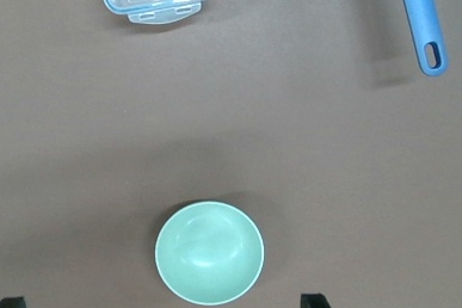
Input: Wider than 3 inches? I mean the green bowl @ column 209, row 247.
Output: Yes
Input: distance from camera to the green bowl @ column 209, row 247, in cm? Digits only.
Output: 61.6
